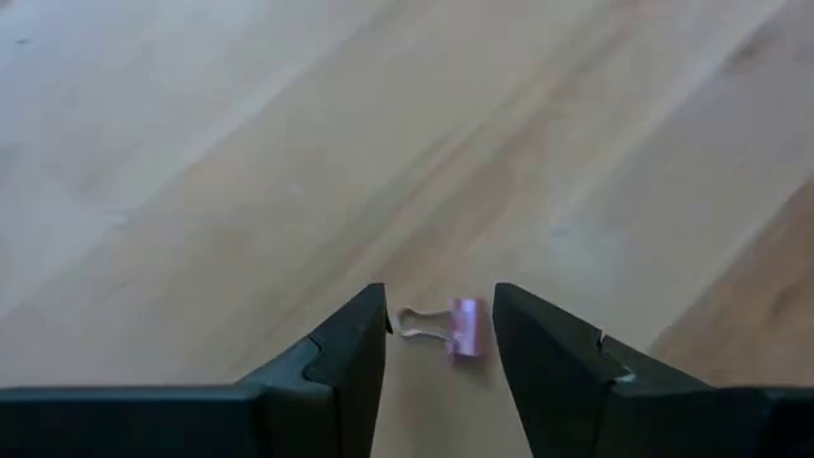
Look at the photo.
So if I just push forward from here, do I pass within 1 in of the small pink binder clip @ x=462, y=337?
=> Yes.
